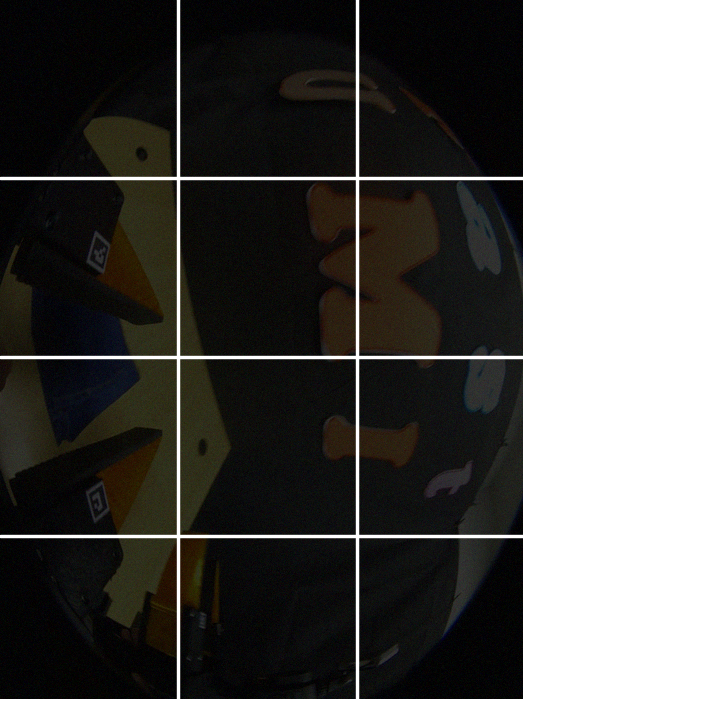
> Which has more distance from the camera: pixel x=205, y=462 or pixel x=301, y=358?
I'd go with pixel x=205, y=462.
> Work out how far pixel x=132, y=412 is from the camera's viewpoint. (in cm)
That's 39.6 cm.
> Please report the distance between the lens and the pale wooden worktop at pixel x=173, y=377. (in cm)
Roughly 55.6 cm from the viewpoint.
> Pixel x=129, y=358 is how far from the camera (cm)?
Around 40.8 cm.
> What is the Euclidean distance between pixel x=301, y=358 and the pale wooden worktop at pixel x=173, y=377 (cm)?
36.8 cm
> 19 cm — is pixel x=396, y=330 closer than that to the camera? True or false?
False.
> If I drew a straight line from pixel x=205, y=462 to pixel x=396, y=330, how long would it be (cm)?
~68.3 cm
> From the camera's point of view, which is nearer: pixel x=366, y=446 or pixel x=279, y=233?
The closer one is pixel x=279, y=233.
